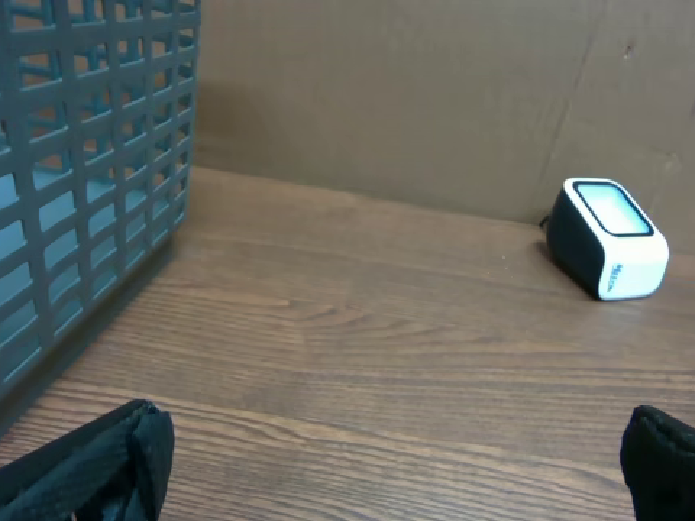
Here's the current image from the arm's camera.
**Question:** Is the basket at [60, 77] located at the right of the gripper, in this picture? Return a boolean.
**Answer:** False

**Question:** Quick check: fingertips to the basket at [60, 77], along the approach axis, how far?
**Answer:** 16.0 centimeters

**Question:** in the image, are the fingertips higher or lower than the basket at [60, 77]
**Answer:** Lower

